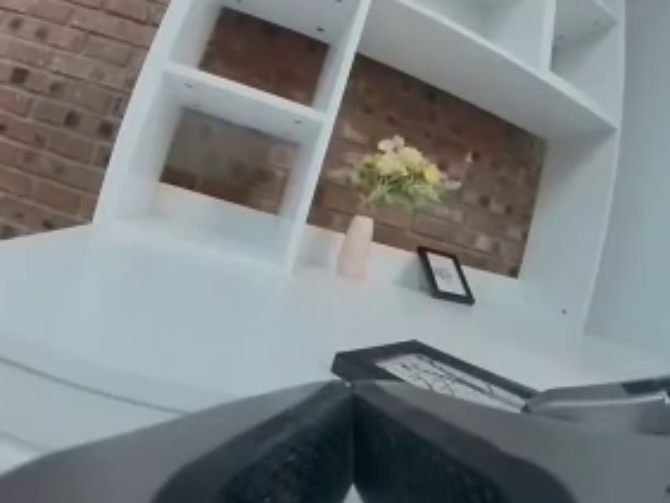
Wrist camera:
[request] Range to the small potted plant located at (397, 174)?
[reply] roughly 690 millimetres
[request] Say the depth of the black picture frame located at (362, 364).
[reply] roughly 225 millimetres
